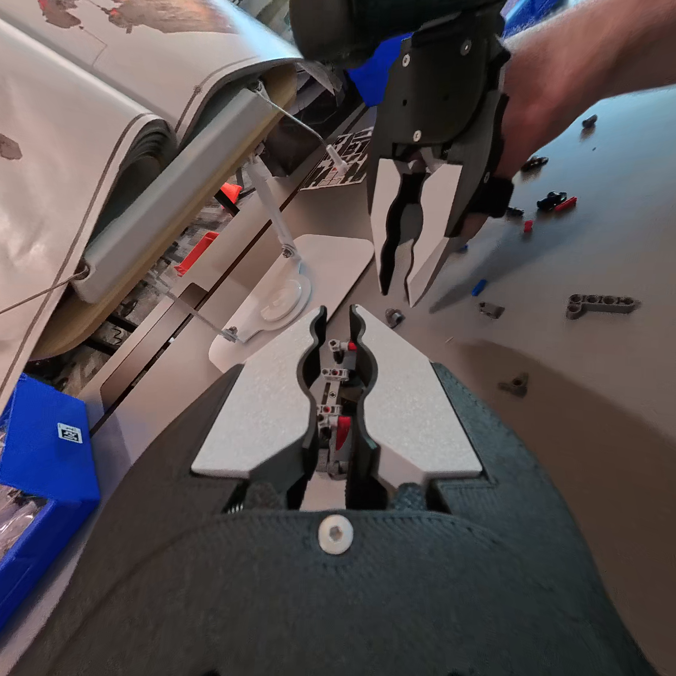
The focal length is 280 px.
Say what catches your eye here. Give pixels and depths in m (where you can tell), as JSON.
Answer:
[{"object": "wire-armed stand", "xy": [176, 196]}, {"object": "blue plastic bin", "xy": [44, 457], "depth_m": 0.334}]

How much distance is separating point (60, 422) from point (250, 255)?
1.242 feet

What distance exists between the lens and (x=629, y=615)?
4.72 inches

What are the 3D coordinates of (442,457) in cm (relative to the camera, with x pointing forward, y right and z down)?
(6.6, 2.4, 2.8)

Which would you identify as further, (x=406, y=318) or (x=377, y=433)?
(x=406, y=318)

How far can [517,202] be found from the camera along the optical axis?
262 millimetres

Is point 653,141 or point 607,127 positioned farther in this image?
point 607,127

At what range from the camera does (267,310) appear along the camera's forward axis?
1.158ft

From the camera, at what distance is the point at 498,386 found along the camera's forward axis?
19.0cm

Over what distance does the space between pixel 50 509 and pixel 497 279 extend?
48.8 centimetres

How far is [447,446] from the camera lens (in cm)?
6.8

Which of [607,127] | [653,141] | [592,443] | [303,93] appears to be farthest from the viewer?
[303,93]

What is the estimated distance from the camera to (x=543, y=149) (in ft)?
0.928

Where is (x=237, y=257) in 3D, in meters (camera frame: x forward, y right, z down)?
(0.513, -0.182, -0.145)

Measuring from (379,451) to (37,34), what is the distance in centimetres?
34.2

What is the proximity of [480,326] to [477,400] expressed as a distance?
0.156 m

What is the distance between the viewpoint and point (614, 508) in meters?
0.137

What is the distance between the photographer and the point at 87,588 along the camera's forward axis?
46 millimetres
